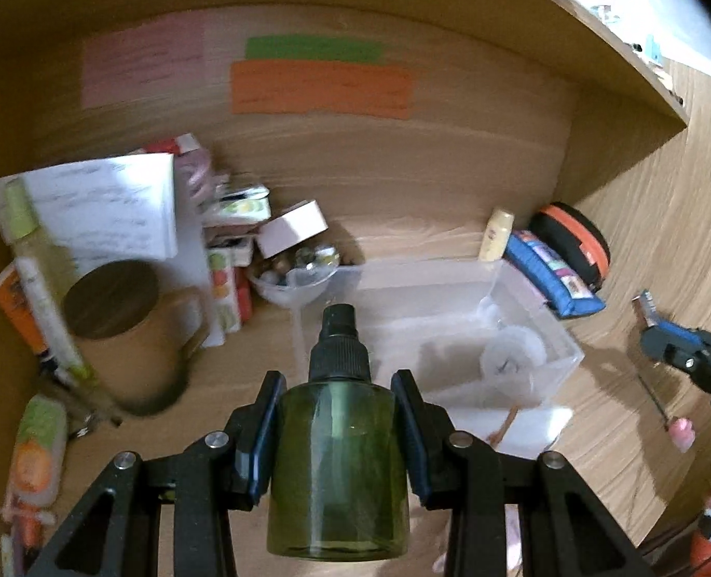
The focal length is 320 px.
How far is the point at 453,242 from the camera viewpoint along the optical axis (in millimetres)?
473

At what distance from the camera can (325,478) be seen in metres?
0.075

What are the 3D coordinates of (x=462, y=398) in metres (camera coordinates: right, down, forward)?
(0.076, 0.076, 0.207)

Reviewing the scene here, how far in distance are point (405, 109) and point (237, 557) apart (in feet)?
1.477

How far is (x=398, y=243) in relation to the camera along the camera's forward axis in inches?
17.29

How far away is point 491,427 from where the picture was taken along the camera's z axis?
18.5cm

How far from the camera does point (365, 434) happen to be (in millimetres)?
84

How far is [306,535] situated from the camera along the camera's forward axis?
0.211ft

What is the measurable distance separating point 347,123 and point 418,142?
0.094m

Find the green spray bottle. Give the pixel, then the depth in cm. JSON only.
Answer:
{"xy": [338, 472], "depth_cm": 7.6}

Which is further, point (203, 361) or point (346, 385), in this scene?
point (203, 361)

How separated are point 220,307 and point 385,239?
0.236 metres

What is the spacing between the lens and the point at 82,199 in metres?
0.147

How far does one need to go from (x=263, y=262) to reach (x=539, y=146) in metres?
0.439

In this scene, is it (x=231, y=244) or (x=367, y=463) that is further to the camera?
(x=231, y=244)

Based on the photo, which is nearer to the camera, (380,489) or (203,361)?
(380,489)

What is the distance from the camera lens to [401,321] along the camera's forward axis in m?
0.364

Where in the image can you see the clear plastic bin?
(522,322)

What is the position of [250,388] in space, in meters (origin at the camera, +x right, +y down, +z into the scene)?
(-0.095, 0.091, 0.270)
